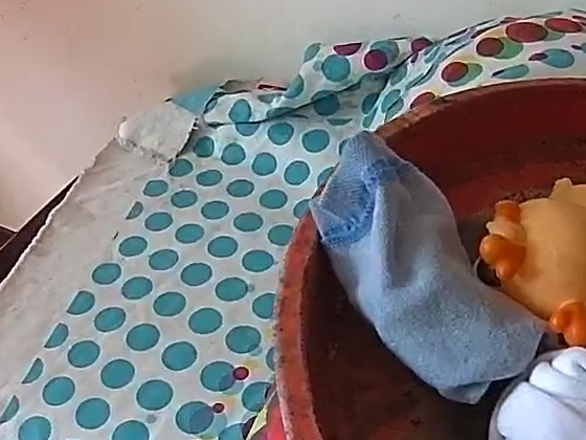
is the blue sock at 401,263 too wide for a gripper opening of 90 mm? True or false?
false
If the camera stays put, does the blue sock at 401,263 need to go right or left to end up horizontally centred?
left
